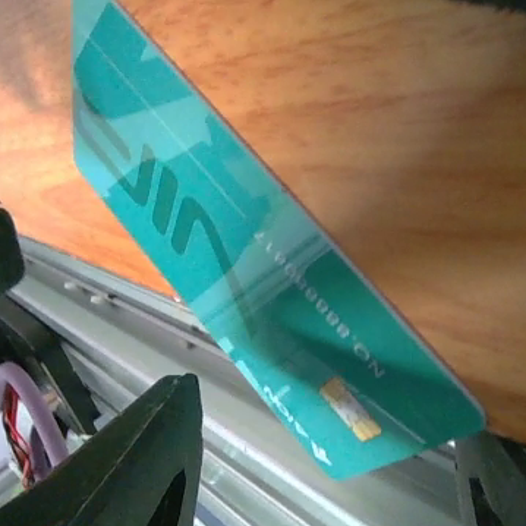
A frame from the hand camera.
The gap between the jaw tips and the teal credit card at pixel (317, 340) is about 0.6 inches.
